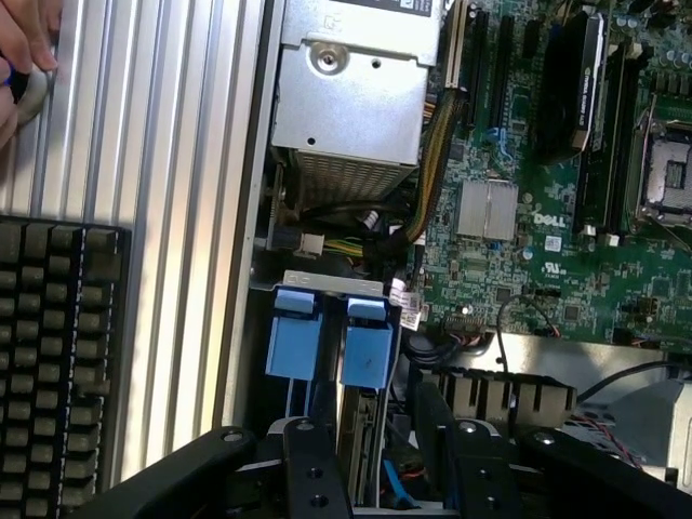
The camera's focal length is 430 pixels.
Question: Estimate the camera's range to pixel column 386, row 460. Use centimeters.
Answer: I'd estimate 24.2cm.

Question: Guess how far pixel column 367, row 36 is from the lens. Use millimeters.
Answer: It's roughly 179mm from the lens.

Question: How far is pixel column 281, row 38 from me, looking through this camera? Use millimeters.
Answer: That's 176mm.

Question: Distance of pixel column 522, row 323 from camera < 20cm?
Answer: no

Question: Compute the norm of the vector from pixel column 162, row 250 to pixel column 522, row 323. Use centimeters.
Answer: I get 29.4cm.

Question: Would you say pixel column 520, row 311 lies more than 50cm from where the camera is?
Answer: no

